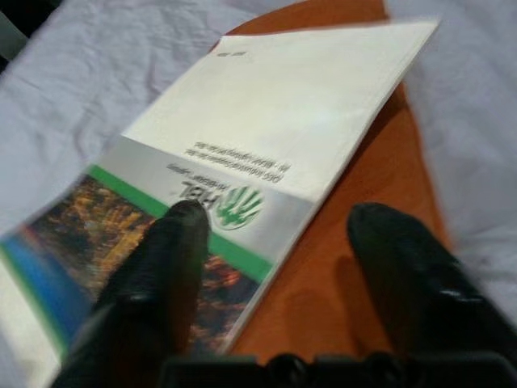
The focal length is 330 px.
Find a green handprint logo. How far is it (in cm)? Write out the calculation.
Position in the image: (239, 206)
Edges: (220, 226), (256, 190)
Size in pixels = √((256 - 220)² + (226 - 190)²) = 51 px
True size ≈ 2.5 cm
Distance = focal length · true size / size in pixels = 330 · 2.5 / 51 = 16.2 cm
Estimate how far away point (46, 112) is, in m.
0.55
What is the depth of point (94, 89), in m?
0.54
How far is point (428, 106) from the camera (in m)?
0.32
